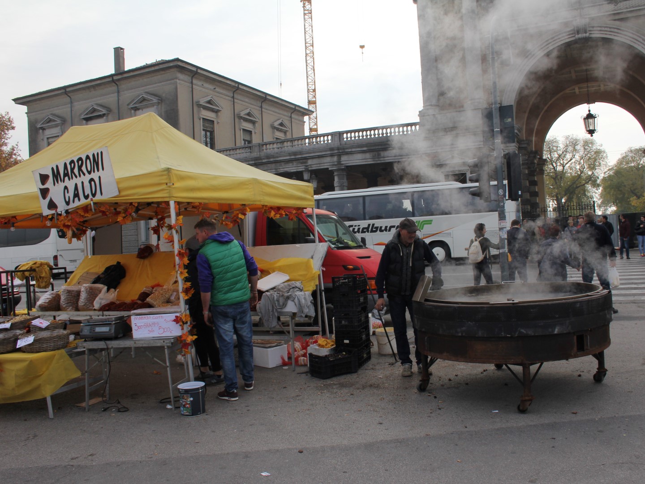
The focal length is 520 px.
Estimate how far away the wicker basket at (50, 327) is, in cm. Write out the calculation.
Opposite edges: (29, 327), (66, 324)
Physical span ~ 41.0 cm
Span in the image = sqrt((66 - 29)**2 + (327 - 324)**2) = 37 px
Distance = focal length * physical span / span in the image = 520 * 41.0 / 37 = 576.2 cm
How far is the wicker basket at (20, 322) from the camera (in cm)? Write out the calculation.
Opposite edges: (9, 320), (33, 319)
Physical span ~ 25.9 cm
Span in the image = sqrt((33 - 9)**2 + (320 - 319)**2) = 24 px
Distance = focal length * physical span / span in the image = 520 * 25.9 / 24 = 561.2 cm
